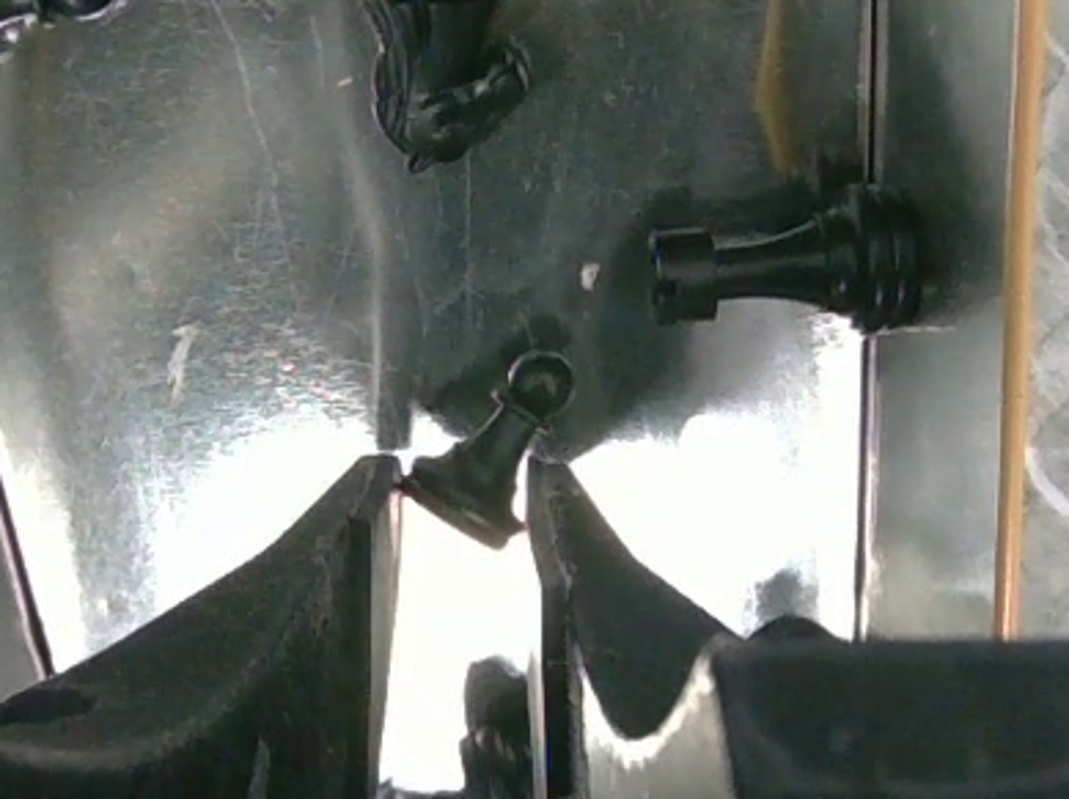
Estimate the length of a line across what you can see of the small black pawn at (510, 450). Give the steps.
Actual span ~ 2.4 cm
Edges: (444, 517), (573, 389)
Span in the image = sqrt((573 - 444)**2 + (517 - 389)**2) = 182 px
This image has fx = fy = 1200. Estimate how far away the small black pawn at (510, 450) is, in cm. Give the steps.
Depth = focal length * actual span / span in the image = 1200 * 2.4 / 182 = 15.8 cm
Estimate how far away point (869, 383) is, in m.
0.152
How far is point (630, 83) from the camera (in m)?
0.139
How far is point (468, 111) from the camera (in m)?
0.134
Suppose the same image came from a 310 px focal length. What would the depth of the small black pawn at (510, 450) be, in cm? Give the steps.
Depth = focal length * actual span / span in the image = 310 * 2.4 / 182 = 4.1 cm
